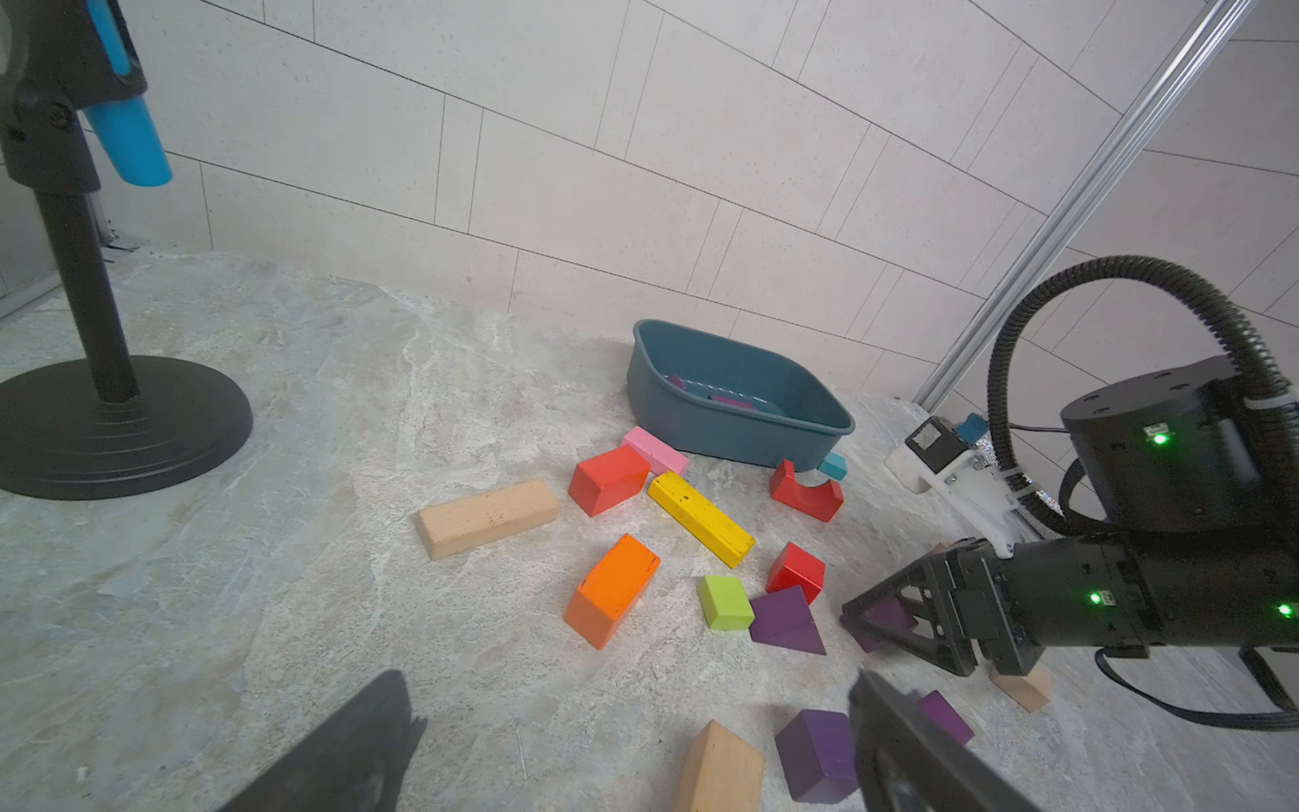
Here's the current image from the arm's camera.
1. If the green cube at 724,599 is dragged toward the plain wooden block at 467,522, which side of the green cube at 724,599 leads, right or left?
left
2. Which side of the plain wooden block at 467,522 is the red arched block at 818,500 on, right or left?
right
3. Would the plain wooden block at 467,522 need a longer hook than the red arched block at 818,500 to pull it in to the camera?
no
